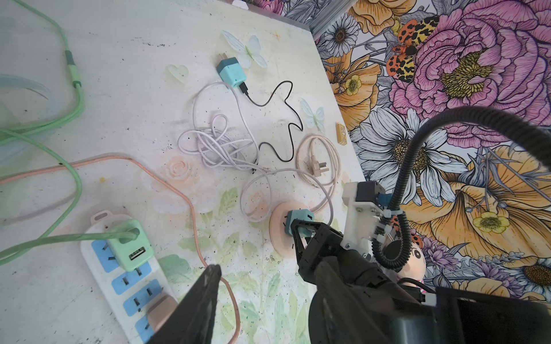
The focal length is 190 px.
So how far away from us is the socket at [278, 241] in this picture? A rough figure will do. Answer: 37cm.
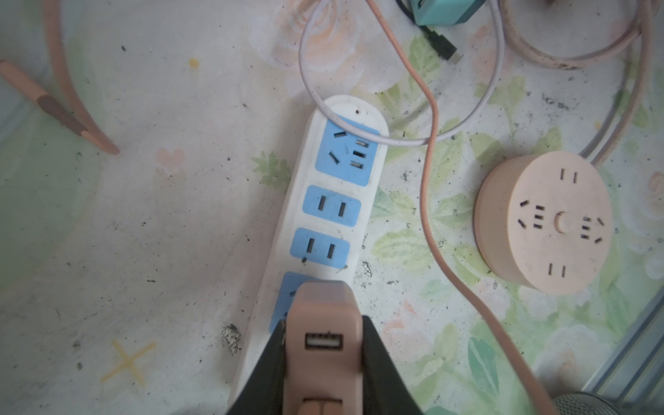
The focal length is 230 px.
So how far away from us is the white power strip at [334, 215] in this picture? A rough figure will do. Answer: 14cm.
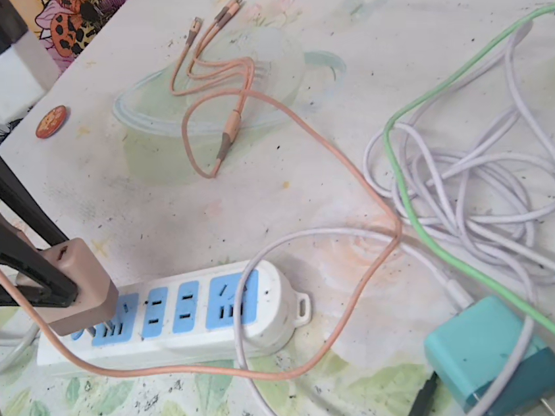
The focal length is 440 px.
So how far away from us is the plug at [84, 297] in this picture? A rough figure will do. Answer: 25cm.
